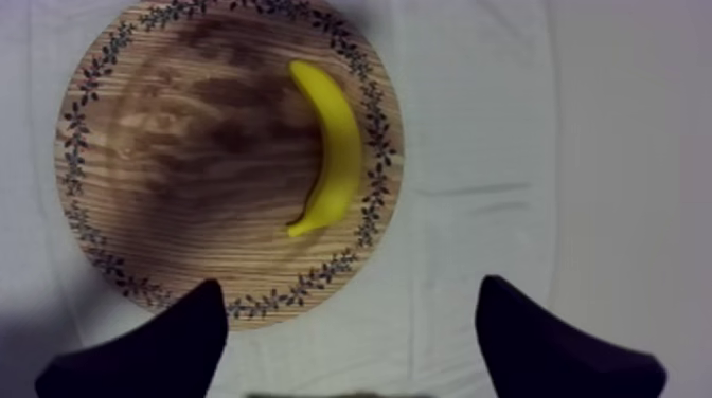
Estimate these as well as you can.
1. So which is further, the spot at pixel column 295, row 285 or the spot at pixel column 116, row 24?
The spot at pixel column 295, row 285.
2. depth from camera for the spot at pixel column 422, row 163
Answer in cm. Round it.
39 centimetres.
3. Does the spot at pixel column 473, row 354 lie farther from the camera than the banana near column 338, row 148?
Yep.
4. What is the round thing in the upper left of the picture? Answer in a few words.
A round wooden board
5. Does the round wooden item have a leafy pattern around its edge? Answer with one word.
Yes
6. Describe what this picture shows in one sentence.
A yellow banana lies on a round wooden board with a leafy border, set on a pale cloth, with two dark gripper fingers at the bottom of the view.
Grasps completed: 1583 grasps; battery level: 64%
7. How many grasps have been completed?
1583 grasps have been completed.
